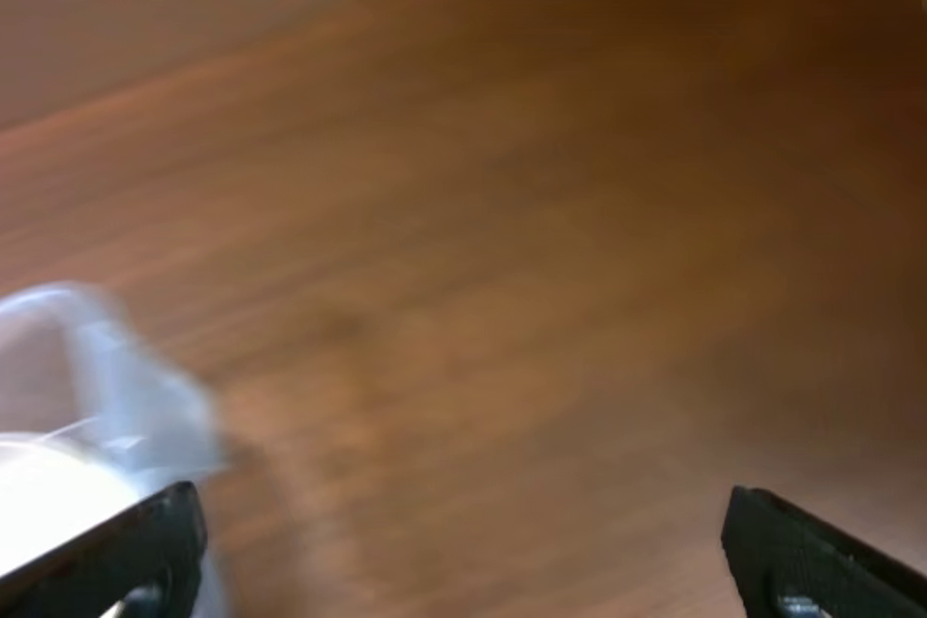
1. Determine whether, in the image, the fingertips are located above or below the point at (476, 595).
Above
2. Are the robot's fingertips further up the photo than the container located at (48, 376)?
No
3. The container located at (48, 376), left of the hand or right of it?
Left
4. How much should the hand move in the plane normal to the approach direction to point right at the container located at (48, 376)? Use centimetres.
24.2 cm left, 9.3 cm down
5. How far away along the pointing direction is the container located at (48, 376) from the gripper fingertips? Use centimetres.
19.2 cm
